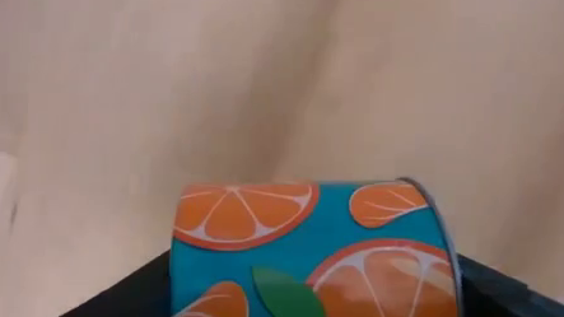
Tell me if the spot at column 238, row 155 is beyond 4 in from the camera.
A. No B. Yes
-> B
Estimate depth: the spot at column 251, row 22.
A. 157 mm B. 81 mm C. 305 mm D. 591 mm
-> A
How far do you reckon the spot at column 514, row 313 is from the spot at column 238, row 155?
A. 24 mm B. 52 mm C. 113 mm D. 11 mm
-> C
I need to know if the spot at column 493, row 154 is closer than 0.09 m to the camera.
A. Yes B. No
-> B
